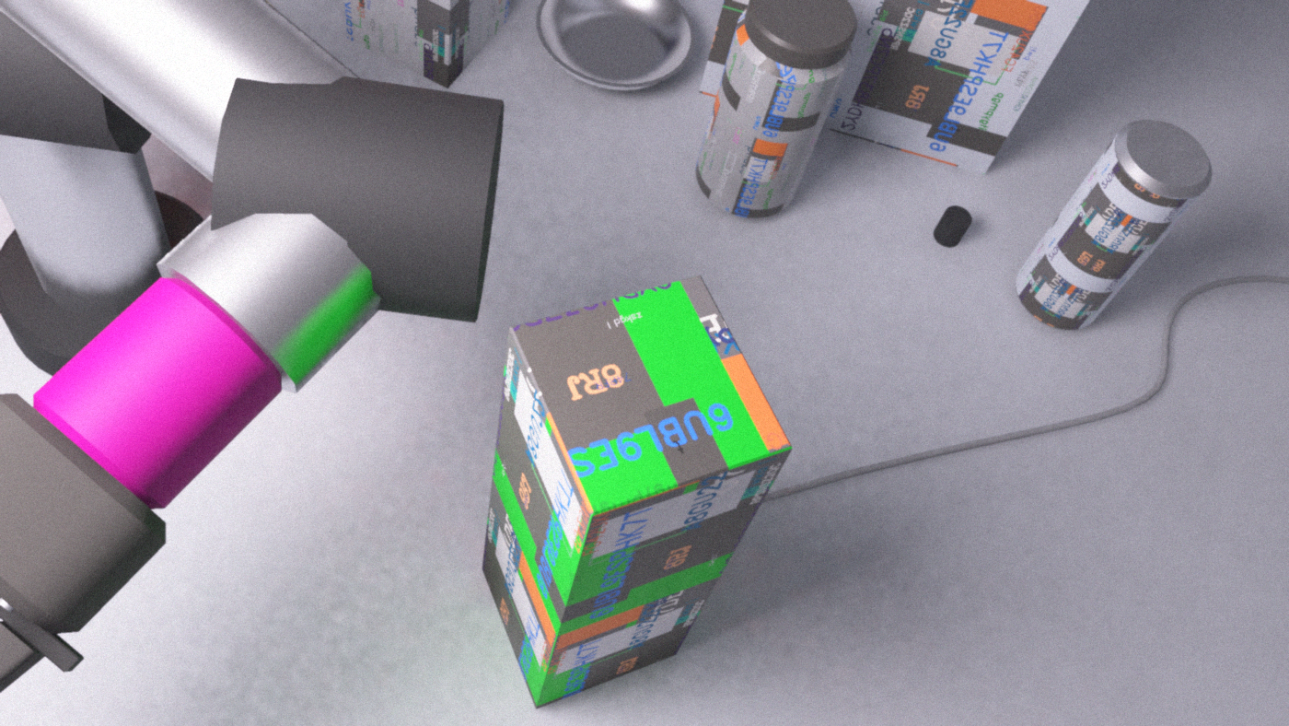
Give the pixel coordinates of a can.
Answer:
(1113, 223)

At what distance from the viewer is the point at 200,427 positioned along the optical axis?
1.285 ft

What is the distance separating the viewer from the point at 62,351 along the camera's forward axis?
584 millimetres

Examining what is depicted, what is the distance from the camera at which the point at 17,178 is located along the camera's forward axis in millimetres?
508

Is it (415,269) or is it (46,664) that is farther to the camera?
(46,664)

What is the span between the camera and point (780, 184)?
707mm

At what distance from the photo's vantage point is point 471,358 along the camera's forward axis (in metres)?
0.656

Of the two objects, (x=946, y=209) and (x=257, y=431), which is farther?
(x=946, y=209)

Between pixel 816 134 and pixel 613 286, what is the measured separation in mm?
143

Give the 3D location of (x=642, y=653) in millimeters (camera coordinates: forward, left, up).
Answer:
(556, 1, -133)

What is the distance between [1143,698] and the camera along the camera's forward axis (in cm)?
61.4

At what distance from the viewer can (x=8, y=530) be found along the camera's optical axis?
367 mm

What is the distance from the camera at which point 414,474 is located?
0.615 m

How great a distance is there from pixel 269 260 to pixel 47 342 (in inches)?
9.88

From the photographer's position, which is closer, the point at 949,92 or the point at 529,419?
the point at 529,419

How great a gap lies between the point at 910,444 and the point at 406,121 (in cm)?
36.8

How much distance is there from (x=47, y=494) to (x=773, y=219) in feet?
1.541

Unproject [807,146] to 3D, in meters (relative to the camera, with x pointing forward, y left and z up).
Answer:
(0.687, -0.092, 0.122)

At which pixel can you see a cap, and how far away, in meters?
[952, 226], 0.734 meters
